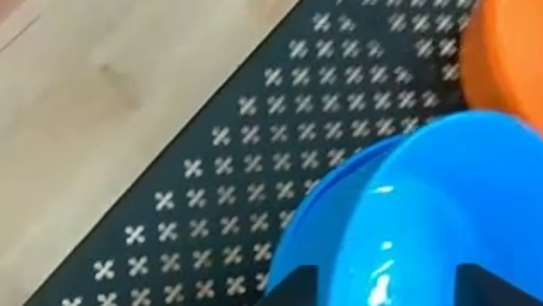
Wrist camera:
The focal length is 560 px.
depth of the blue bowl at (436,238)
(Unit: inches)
Close to 7.7 inches.
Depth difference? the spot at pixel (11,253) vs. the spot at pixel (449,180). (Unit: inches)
Roughly 5.3 inches farther from the camera.
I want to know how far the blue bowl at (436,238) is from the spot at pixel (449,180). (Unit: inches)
They're about 0.9 inches apart.
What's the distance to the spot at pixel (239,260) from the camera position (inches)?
Its depth is about 8.4 inches.
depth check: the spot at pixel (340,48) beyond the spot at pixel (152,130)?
no
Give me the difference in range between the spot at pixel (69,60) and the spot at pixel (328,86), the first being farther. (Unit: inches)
4.7 inches, approximately.
